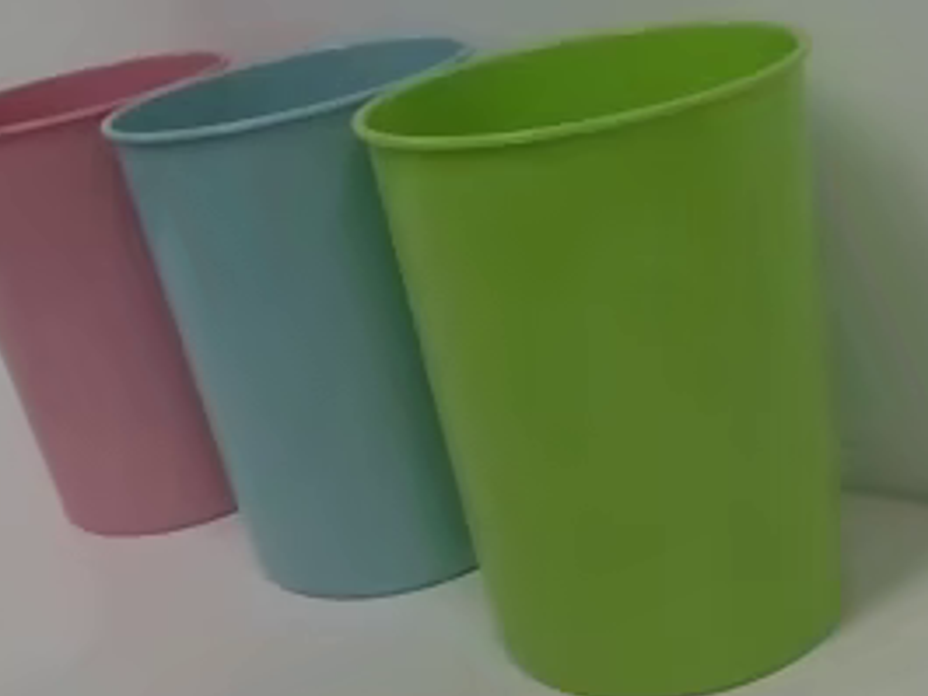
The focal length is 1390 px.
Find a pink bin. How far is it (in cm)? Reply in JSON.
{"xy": [50, 229], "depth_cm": 65.7}
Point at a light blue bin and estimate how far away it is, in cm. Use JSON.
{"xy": [264, 229], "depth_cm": 55.3}
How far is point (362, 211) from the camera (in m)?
0.556
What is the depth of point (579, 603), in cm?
51.6
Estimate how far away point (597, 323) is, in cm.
46.1
